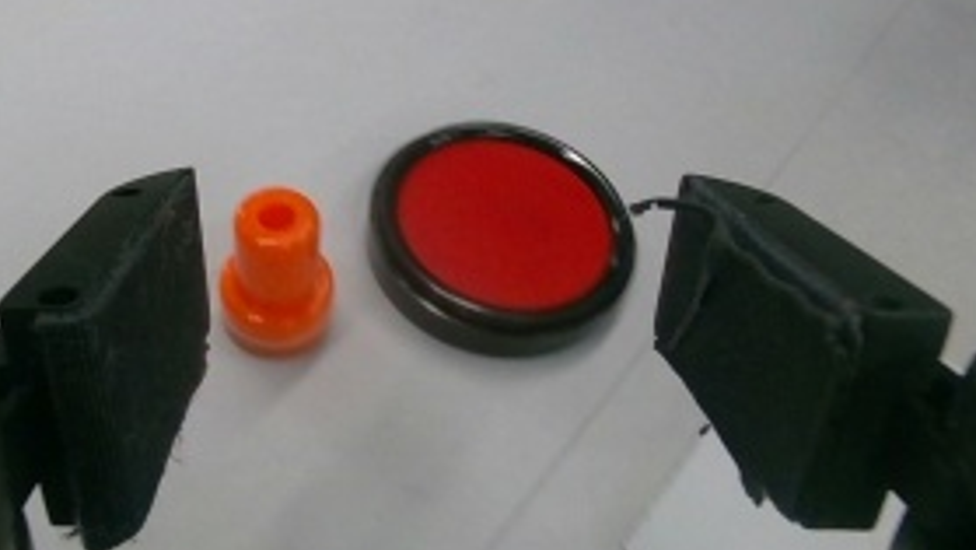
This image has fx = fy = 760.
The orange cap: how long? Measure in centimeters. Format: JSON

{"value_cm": 3.6}

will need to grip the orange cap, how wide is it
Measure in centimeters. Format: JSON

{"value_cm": 2.3}

